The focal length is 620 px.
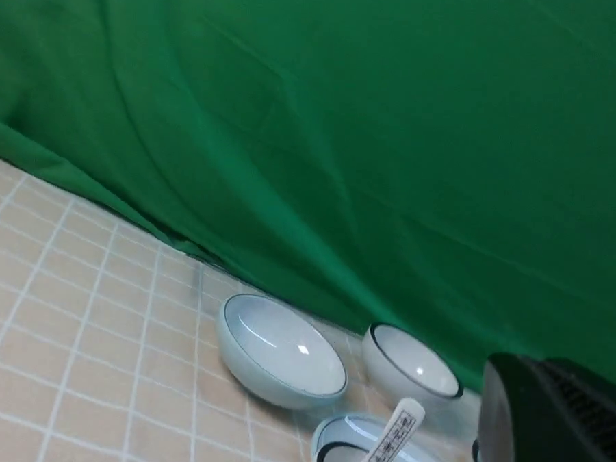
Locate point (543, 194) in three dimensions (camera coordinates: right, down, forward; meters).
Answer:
(0.272, -0.042, 0.719)

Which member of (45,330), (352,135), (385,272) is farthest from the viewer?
(385,272)

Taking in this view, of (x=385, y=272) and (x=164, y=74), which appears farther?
(x=385, y=272)

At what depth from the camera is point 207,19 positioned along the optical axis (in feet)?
1.940

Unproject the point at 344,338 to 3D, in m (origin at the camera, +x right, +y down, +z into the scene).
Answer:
(0.042, 0.125, 0.715)

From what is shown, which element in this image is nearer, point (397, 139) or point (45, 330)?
point (45, 330)

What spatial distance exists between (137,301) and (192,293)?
0.247 ft

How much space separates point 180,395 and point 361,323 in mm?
321

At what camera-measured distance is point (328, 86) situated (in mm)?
636

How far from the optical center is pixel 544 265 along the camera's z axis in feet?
2.488

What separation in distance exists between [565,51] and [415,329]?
14.04 inches

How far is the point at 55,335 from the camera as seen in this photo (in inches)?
17.17

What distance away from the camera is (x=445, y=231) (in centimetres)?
72.4

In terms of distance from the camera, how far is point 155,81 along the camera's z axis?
608mm

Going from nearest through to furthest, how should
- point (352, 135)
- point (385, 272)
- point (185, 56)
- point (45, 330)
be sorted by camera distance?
1. point (45, 330)
2. point (185, 56)
3. point (352, 135)
4. point (385, 272)

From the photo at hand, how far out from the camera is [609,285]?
0.781 m

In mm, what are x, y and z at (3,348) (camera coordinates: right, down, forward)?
(-196, 75, 398)

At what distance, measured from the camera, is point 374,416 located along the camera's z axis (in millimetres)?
600

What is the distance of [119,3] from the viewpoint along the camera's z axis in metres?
0.578

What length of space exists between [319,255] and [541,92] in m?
0.297

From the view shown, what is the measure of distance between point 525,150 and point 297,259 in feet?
0.926

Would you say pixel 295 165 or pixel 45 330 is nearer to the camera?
pixel 45 330

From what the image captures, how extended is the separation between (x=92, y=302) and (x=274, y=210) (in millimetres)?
241
